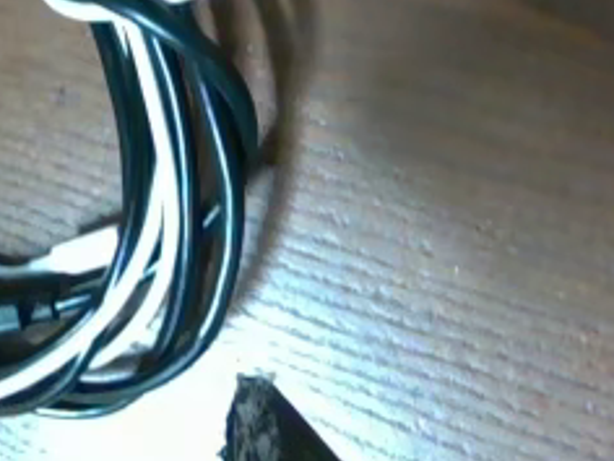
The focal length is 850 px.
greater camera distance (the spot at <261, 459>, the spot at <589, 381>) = spot at <589, 381>
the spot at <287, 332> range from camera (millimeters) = 173
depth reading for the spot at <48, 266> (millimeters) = 177
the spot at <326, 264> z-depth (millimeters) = 169
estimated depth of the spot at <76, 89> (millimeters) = 172
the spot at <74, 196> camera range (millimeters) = 176
